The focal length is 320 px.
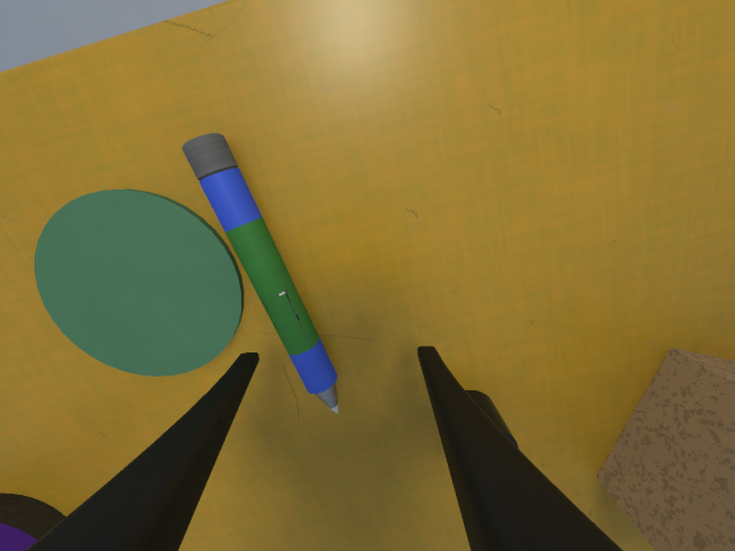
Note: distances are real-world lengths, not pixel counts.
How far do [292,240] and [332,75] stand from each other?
0.226ft

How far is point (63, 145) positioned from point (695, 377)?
301 millimetres

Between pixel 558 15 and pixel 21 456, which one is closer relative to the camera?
pixel 558 15

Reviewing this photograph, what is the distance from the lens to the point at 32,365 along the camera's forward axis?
0.526ft

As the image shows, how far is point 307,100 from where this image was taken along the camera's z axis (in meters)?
0.13

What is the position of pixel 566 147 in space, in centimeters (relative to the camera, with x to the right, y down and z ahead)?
(8.5, -5.5, 13.7)

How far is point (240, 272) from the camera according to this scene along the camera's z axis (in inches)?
5.87

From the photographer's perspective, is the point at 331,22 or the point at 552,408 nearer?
the point at 331,22

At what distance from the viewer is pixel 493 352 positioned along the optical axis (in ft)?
0.55

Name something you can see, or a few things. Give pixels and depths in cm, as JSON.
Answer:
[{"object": "marker", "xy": [262, 262], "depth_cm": 13.2}, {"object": "coaster", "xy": [139, 281], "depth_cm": 14.5}]

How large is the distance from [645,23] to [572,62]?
29 mm

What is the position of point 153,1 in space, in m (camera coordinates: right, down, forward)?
(-0.434, -0.555, 0.649)

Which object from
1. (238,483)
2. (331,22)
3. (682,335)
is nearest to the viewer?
(331,22)

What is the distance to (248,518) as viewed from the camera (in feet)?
0.65

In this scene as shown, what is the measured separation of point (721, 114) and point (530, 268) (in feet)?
0.32

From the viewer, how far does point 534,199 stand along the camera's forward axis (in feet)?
0.47

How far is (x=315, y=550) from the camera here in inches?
8.16

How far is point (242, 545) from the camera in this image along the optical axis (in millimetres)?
204
